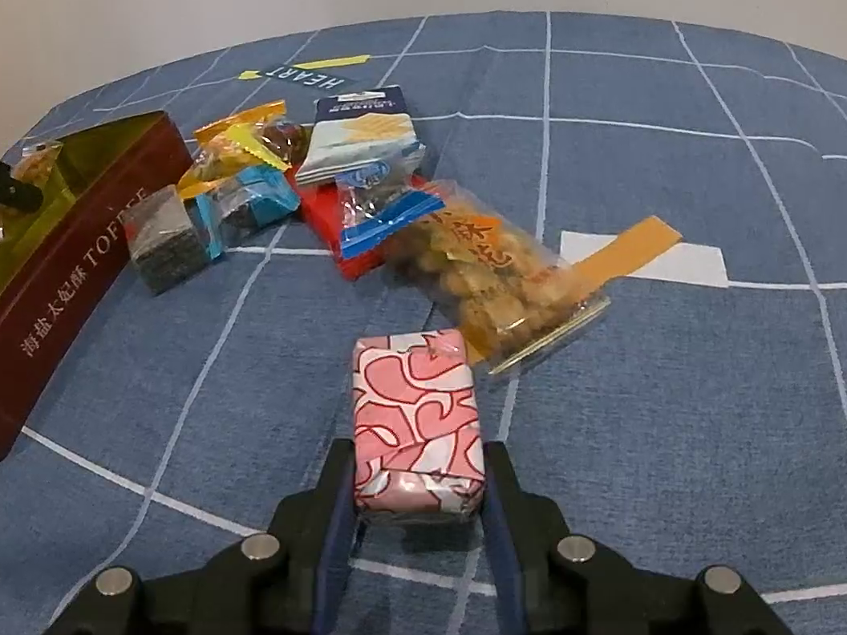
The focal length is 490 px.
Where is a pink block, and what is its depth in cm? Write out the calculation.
Pixel: (418, 442)
Endpoints: (355, 423), (478, 422)
Span in the image = sqrt((478 - 355)^2 + (423 - 422)^2) = 123 px
Actual span: about 3.0 cm
Depth = focal length * actual span / span in the image = 490 * 3.0 / 123 = 12.0 cm
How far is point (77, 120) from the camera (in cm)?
51.0
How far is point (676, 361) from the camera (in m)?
0.156
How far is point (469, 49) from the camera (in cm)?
36.7
